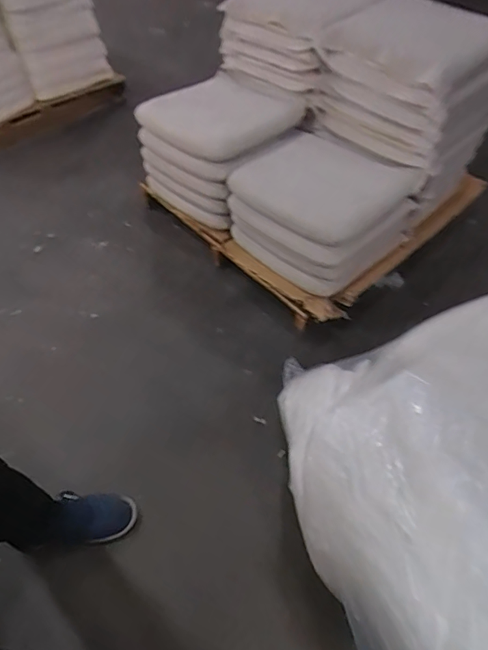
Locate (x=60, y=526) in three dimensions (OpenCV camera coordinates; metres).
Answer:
(-0.420, 0.462, 1.056)

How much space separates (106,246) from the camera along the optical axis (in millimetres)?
1786

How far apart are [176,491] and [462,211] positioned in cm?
150.1

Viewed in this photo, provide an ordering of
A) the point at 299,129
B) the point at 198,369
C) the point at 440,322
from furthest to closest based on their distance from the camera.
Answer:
the point at 299,129 > the point at 198,369 > the point at 440,322

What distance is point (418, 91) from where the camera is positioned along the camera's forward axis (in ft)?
4.025

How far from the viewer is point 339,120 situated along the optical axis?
1518 millimetres

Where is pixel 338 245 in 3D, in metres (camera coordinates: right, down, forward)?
(0.254, -0.215, 1.246)

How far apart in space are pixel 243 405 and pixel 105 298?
0.680 meters

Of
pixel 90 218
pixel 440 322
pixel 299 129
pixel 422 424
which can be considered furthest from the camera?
pixel 90 218

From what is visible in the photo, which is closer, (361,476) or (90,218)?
(361,476)

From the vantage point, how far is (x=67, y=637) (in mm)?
1004

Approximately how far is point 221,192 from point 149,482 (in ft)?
2.901

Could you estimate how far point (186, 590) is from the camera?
3.358ft

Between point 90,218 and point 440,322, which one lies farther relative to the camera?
point 90,218

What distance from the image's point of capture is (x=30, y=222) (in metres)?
1.803

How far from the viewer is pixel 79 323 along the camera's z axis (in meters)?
1.577

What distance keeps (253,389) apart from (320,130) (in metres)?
0.891

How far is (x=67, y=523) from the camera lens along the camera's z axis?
1.059m

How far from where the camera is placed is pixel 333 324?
4.705 feet

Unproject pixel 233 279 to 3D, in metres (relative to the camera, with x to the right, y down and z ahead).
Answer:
(-0.036, -0.159, 1.627)

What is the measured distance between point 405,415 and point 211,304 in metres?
0.943

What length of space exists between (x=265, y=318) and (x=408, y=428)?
81.6 centimetres

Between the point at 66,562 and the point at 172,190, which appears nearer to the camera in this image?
the point at 66,562
